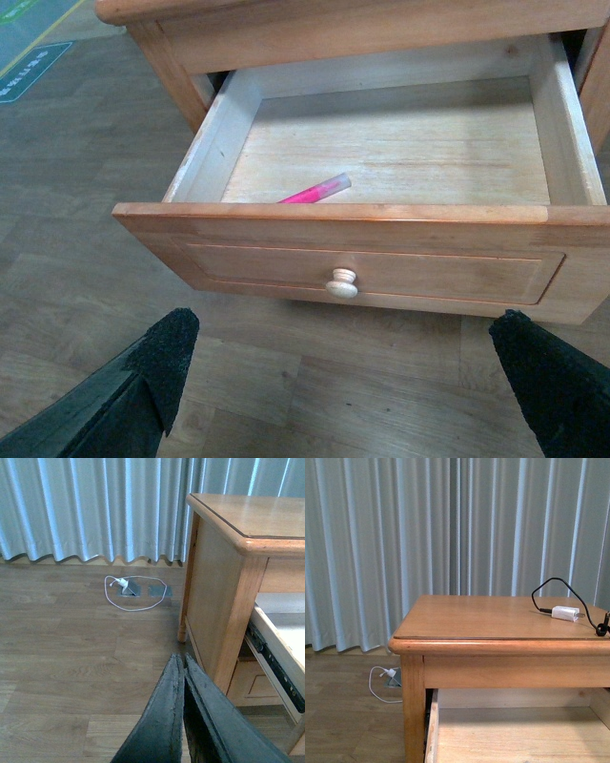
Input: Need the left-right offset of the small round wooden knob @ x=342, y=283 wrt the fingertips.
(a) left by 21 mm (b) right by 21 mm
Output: b
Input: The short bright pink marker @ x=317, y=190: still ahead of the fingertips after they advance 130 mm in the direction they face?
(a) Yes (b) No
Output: a
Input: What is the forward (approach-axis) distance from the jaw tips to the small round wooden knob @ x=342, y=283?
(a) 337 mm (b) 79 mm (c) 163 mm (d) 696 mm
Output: c
